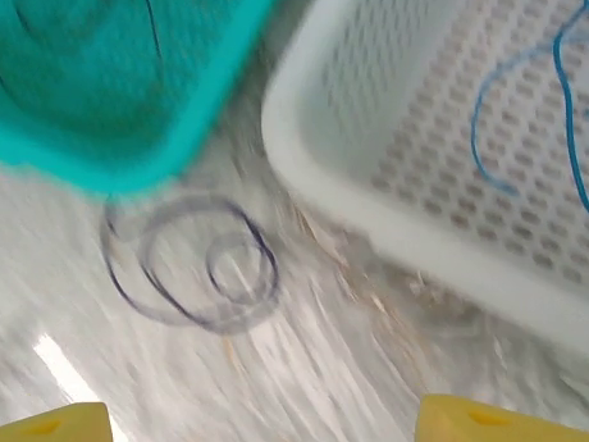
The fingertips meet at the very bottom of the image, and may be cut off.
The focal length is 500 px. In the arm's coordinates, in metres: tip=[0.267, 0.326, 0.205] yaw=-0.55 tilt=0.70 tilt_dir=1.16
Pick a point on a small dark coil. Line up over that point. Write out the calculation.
Small dark coil: at (192, 268)
Spot straight below the gripper: (302, 380)
Offset right in the image ≈ -0.060 m
Offset up in the image ≈ 0.063 m
Image right, in the arm's axes = (cos(yaw), sin(yaw)) = (cos(-0.55), sin(-0.55)) = (0.853, -0.523)
Image up, in the arm's axes = (-sin(yaw), cos(yaw)) = (0.523, 0.853)
Move = offset right * image right + offset up * image up = -0.060 * (0.853, -0.523) + 0.063 * (0.523, 0.853) = (-0.018, 0.085) m
Target = tip + move = (0.267, 0.326) + (-0.018, 0.085) = (0.249, 0.411) m
Length of the move = sqrt((-0.018)^2 + 0.085^2) = 0.087 m
Lined up already (within 0.02 m)? 0.087 >= 0.02, so no
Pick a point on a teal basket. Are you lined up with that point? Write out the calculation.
Teal basket: at (115, 91)
Spot straight below the gripper: (302, 380)
Offset right in the image ≈ -0.109 m
Offset up in the image ≈ 0.176 m
Image right, in the arm's axes = (cos(yaw), sin(yaw)) = (cos(-0.55), sin(-0.55)) = (0.853, -0.523)
Image up, in the arm's axes = (-sin(yaw), cos(yaw)) = (0.523, 0.853)
Move = offset right * image right + offset up * image up = -0.109 * (0.853, -0.523) + 0.176 * (0.523, 0.853) = (-0.001, 0.207) m
Target = tip + move = (0.267, 0.326) + (-0.001, 0.207) = (0.266, 0.533) m
Length of the move = sqrt((-0.001)^2 + 0.207^2) = 0.207 m
Lined up (within 0.02 m)? 0.207 >= 0.02, so no
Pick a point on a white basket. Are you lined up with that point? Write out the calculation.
White basket: at (359, 168)
Spot straight below the gripper: (302, 380)
Offset right in the image ≈ 0.037 m
Offset up in the image ≈ 0.113 m
Image right, in the arm's axes = (cos(yaw), sin(yaw)) = (cos(-0.55), sin(-0.55)) = (0.853, -0.523)
Image up, in the arm's axes = (-sin(yaw), cos(yaw)) = (0.523, 0.853)
Move = offset right * image right + offset up * image up = 0.037 * (0.853, -0.523) + 0.113 * (0.523, 0.853) = (0.091, 0.077) m
Target = tip + move = (0.267, 0.326) + (0.091, 0.077) = (0.358, 0.403) m
Length of the move = sqrt(0.091^2 + 0.077^2) = 0.119 m
Lined up (within 0.02 m)? 0.119 >= 0.02, so no
